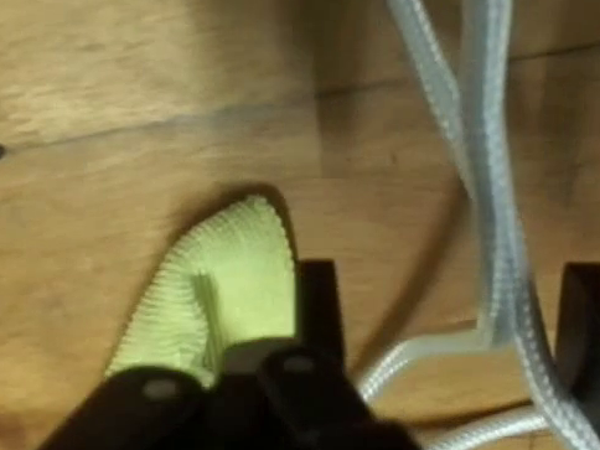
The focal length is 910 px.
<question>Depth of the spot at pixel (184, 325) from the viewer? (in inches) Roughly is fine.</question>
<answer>It's about 8 in away.</answer>
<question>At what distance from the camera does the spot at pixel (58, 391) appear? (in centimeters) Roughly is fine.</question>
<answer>That's 25 cm.</answer>
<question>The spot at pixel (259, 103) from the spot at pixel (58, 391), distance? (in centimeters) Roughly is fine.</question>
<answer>About 10 cm apart.</answer>
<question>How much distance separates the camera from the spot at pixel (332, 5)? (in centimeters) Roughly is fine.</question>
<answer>Close to 19 cm.</answer>
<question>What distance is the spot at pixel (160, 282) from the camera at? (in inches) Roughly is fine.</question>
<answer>The camera is 8 in from the spot at pixel (160, 282).</answer>
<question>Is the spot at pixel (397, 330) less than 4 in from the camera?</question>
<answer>No.</answer>
